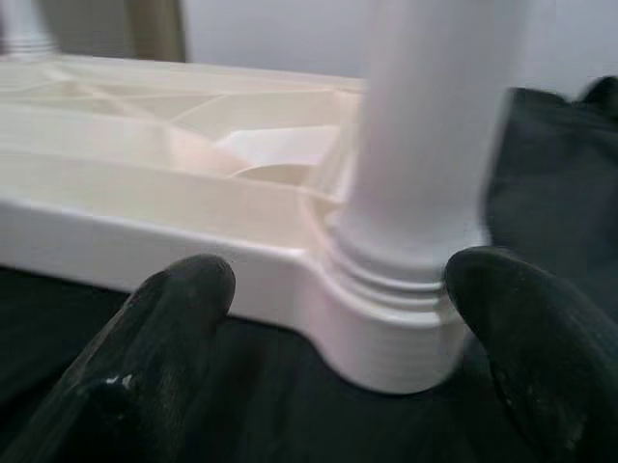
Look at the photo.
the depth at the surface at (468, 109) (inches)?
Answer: 3.4 inches or so.
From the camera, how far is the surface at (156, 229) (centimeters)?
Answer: 13.4 centimeters, roughly.
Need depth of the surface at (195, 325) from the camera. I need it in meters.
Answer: 0.073 meters from the camera.
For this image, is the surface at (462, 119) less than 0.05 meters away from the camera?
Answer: No.
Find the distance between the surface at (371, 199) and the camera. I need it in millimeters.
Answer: It's about 102 millimeters away.
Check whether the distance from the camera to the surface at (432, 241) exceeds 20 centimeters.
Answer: No.
